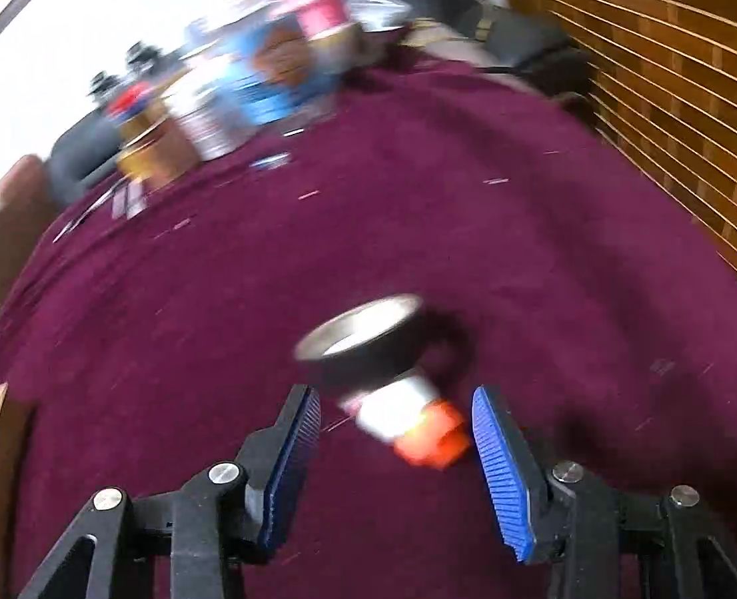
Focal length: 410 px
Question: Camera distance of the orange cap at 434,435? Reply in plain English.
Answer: Depth: 14.9 centimeters.

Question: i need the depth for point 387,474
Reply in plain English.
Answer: Depth: 16.2 centimeters.

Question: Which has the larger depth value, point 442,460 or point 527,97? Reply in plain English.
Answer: Farther: point 527,97

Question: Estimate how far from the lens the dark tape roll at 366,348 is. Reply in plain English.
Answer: It's about 15.7 centimeters away.

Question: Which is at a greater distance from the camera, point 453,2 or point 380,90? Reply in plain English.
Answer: The farther one is point 453,2.

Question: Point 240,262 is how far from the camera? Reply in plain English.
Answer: I'd say 29.9 centimeters.

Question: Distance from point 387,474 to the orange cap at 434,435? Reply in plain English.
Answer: About 3.1 centimeters, straight-line.

